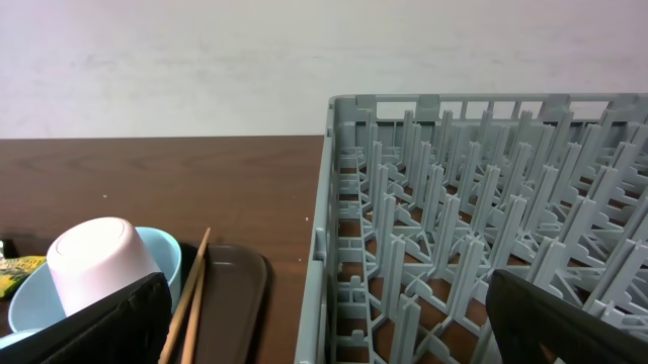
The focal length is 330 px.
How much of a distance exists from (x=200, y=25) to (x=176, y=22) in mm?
40

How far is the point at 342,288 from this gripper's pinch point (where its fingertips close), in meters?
0.20

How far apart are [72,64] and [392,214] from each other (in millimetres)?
623

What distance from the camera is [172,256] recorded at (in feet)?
0.97

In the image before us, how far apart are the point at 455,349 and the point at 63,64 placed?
2.373 feet

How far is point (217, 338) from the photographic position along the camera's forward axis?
0.27m

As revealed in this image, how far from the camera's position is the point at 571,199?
15.22 inches

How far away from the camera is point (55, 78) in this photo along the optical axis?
58.5 centimetres

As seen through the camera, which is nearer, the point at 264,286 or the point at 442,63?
the point at 264,286

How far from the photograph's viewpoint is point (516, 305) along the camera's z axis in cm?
8.1

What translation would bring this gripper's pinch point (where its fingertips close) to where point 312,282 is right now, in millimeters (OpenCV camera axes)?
(-5, 22, 88)

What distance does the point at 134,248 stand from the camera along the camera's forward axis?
255mm

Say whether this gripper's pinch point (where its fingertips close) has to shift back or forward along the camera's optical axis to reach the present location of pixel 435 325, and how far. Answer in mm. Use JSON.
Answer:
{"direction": "forward", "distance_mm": 163}

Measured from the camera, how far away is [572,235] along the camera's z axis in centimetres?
27.9

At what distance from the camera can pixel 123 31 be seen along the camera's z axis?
541 mm

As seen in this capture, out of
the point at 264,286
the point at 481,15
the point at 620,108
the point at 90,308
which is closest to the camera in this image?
the point at 90,308

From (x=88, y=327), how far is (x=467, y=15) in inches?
23.33

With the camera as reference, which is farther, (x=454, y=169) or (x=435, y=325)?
(x=454, y=169)

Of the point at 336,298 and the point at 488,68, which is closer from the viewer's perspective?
the point at 336,298

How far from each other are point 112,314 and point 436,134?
486mm

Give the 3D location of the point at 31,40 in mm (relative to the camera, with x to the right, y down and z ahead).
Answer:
(-492, -238, 554)

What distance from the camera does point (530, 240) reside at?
0.33 m

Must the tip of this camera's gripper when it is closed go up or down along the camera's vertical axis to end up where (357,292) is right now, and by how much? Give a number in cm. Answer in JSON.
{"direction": "down", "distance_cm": 6.1}

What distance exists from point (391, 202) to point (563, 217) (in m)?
0.23

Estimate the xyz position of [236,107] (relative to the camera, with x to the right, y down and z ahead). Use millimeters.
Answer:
(-154, -133, 599)

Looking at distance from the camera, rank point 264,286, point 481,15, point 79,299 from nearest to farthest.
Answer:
point 79,299 → point 264,286 → point 481,15

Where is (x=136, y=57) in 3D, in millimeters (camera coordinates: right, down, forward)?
(-318, -212, 560)
